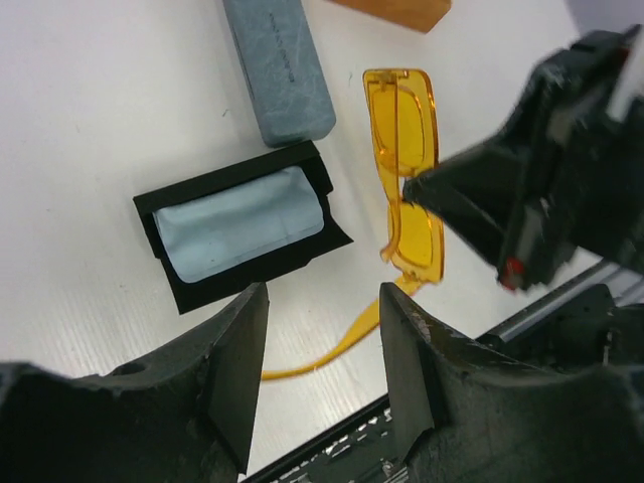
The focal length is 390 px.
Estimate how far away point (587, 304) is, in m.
0.466
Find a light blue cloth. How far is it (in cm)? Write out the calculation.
Position in the image: (211, 233)
Edges: (166, 250), (314, 192)
Size in pixels = √((314 - 166)² + (250 - 192)²) = 159 px
Real size ≈ 13.9 cm
Depth = focal length · real size / size in pixels = 390 · 13.9 / 159 = 34.1 cm
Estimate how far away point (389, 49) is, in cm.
43.1
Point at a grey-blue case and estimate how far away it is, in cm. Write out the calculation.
Position in the image: (276, 49)
Edges: (245, 77), (317, 56)
Size in pixels = √((317 - 245)² + (77 - 56)²) = 75 px
Real size ≈ 6.9 cm
Depth = focal length · real size / size in pixels = 390 · 6.9 / 75 = 35.9 cm
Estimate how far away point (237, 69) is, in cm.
37.1
